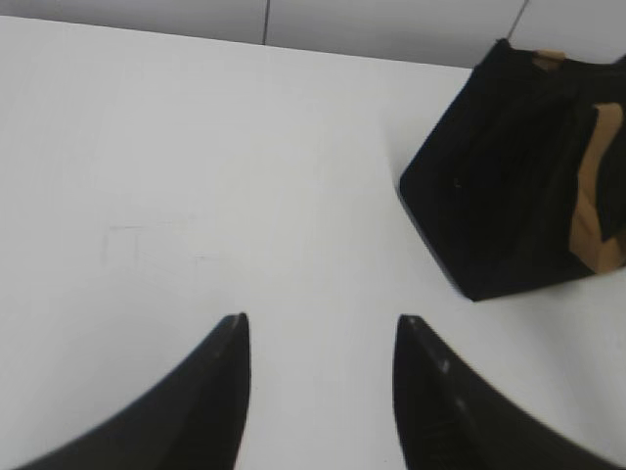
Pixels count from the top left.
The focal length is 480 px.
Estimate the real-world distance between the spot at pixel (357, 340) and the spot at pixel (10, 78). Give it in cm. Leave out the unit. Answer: 49.6
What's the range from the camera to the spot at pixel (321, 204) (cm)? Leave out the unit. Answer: 50.8
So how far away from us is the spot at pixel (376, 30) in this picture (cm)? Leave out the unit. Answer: 70.9
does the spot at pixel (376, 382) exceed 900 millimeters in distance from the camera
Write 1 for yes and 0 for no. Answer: 0
